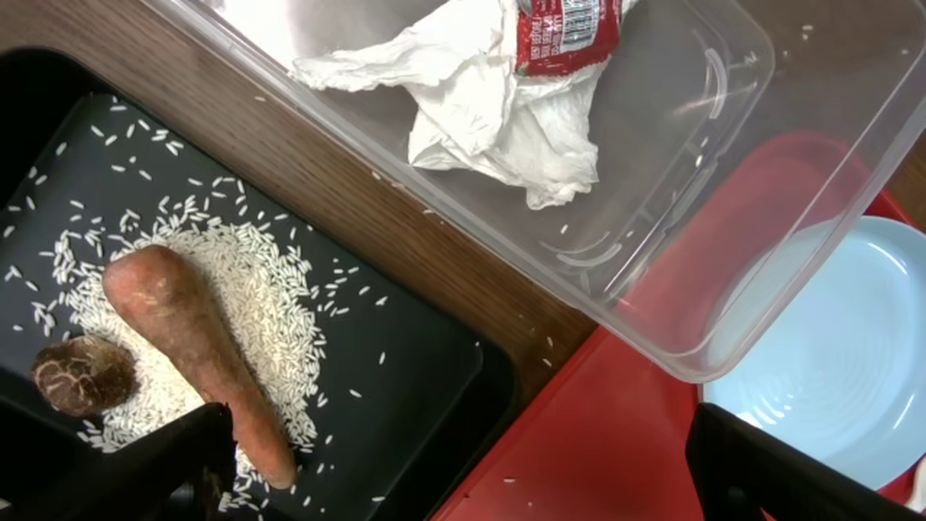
how far to the black tray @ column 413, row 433 from gripper tips in each direction
Answer:
29 mm left / 141 mm down / 134 mm forward.
Checking alignment with the pale blue plate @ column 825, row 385: does the arm go left or right?
Answer:
Right.
Advance the TCP 90 mm along its approach direction: would it remain short of the pale blue plate?
Answer:
Yep.
